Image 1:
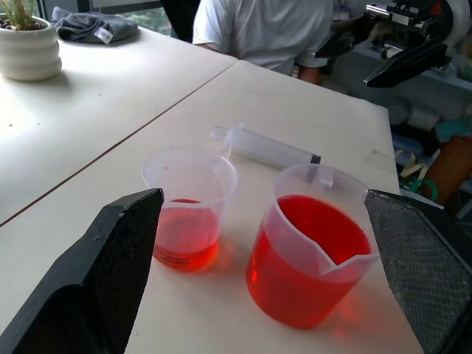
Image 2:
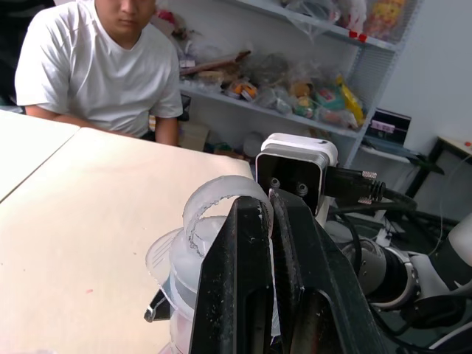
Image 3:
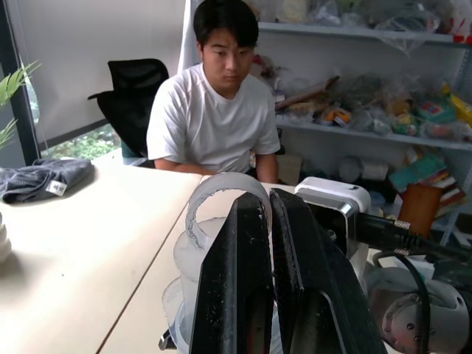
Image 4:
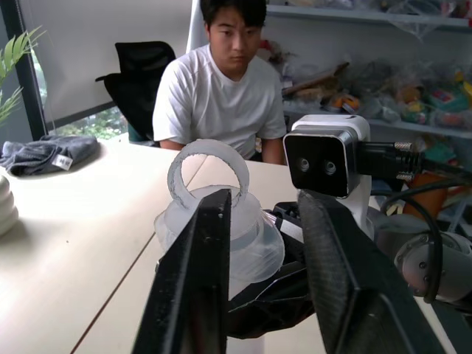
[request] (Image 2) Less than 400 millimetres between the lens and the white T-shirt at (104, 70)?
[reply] no
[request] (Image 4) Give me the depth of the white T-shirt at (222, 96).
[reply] about 972 millimetres
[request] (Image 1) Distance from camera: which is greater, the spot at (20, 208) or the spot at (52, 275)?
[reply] the spot at (20, 208)
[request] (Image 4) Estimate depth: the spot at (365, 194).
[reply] about 177 millimetres
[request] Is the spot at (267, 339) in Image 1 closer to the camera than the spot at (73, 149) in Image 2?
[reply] yes
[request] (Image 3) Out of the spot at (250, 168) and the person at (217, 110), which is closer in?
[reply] the person at (217, 110)
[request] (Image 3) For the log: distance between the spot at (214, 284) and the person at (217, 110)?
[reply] about 947 millimetres
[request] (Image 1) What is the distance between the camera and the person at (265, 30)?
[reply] about 960 millimetres
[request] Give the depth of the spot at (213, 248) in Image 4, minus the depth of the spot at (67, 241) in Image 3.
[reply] -392 millimetres
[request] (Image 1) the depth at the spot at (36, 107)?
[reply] about 408 millimetres
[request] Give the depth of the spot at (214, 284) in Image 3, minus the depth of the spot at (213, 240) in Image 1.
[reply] -194 millimetres
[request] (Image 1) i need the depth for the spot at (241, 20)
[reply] about 926 millimetres
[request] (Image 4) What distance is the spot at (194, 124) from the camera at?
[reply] about 985 millimetres
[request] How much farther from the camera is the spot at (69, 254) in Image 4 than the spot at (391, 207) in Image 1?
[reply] 302 millimetres
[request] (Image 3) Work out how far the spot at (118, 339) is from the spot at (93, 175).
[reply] about 441 millimetres
